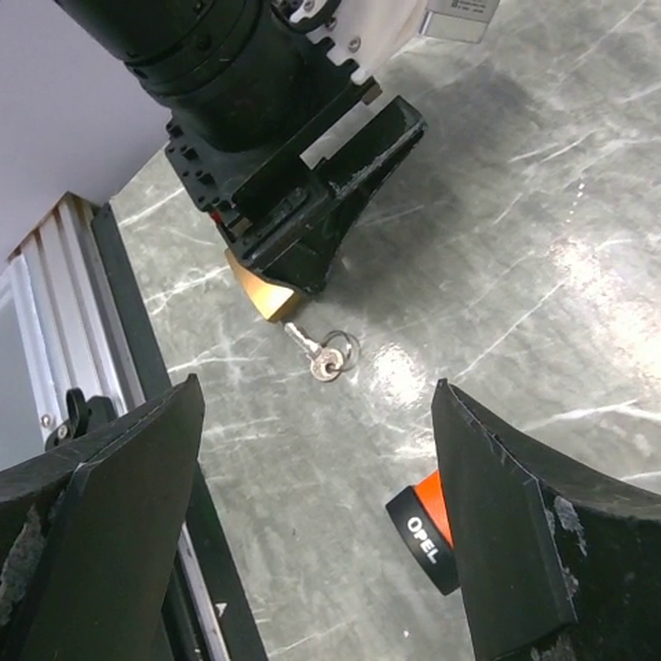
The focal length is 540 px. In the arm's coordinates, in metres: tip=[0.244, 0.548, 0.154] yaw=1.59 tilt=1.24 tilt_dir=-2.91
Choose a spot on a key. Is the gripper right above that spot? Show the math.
Key: at (327, 361)
Spot straight below the gripper: (471, 438)
Gap right in the image ≈ -0.078 m
Gap up in the image ≈ 0.047 m
Image right, in the arm's axes = (cos(yaw), sin(yaw)) = (cos(1.59), sin(1.59)) = (-0.019, 1.000)
Image up, in the arm's axes = (-sin(yaw), cos(yaw)) = (-1.000, -0.019)
Move = gap right × image right + gap up × image up = -0.078 × (-0.019, 1.000) + 0.047 × (-1.000, -0.019) = (-0.046, -0.079) m
Goal = tip + move = (0.244, 0.548) + (-0.046, -0.079) = (0.198, 0.469) m
Distance to move = √((-0.046)² + (-0.079)²) = 0.091 m
Lined up (within 0.02 m)? 0.091 ≥ 0.02, so no
